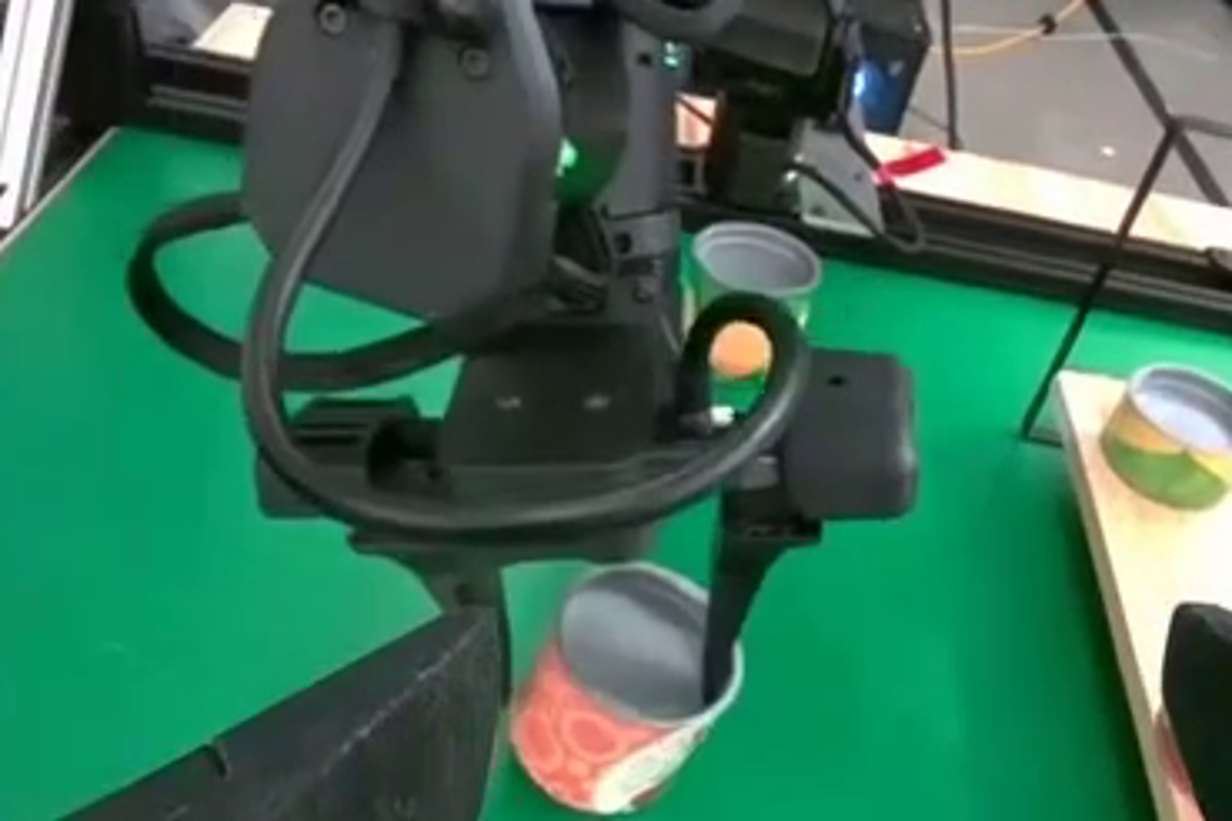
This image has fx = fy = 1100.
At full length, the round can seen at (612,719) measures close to 8 cm.
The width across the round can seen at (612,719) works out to 6 cm.
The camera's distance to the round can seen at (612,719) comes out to 33 cm.
